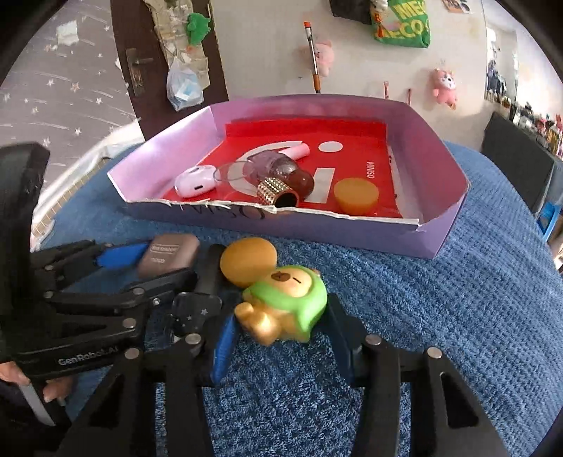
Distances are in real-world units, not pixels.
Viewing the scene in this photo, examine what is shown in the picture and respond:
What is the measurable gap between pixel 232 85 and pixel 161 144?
1.36m

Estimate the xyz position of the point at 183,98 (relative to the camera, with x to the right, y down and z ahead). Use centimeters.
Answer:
(-46.1, -67.9, 76.1)

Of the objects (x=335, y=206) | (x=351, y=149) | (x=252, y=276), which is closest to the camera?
(x=252, y=276)

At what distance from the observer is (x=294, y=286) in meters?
0.10

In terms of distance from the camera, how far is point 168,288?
117mm

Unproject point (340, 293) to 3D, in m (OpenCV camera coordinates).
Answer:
(0.036, 0.030, 0.127)

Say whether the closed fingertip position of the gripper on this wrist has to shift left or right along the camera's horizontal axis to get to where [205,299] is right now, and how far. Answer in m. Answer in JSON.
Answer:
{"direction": "left", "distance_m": 0.045}

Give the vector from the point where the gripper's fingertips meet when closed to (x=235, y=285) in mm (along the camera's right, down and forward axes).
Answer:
(-31, -10, 6)

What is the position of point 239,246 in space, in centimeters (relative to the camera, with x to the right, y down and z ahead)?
(-2.8, 0.2, 14.1)

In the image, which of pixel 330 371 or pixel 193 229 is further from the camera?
pixel 193 229

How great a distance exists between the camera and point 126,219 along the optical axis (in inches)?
8.65

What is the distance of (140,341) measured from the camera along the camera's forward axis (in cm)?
7.6

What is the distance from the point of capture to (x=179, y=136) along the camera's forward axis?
10.20 inches

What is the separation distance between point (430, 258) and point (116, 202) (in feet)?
1.31

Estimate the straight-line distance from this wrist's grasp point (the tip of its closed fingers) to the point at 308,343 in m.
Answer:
0.03

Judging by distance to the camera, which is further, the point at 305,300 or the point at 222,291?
the point at 222,291

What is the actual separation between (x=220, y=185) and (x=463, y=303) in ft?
0.81

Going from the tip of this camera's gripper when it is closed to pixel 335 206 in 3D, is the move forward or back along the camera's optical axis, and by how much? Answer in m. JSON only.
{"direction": "forward", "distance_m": 0.050}

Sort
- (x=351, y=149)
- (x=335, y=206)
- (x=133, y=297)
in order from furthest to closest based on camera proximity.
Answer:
(x=351, y=149) → (x=335, y=206) → (x=133, y=297)

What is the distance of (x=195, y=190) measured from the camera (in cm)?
20.3

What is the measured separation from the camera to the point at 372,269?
0.13 meters

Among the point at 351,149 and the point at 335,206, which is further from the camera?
the point at 351,149

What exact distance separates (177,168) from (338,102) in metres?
0.24

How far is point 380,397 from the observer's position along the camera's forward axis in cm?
4.7

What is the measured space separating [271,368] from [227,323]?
0.04m

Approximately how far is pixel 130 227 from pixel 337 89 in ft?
4.31

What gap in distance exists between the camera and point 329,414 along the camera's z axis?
0.08m
